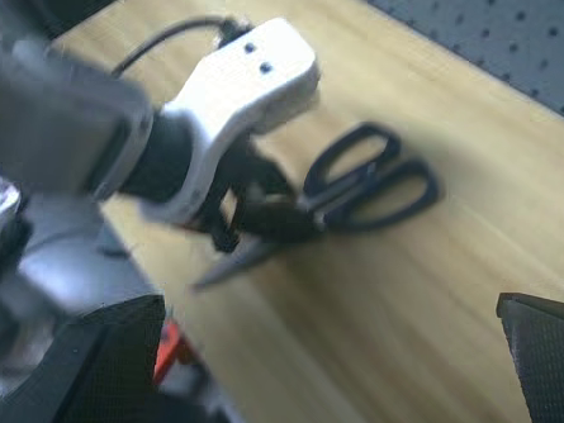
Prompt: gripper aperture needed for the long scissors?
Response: 77 mm

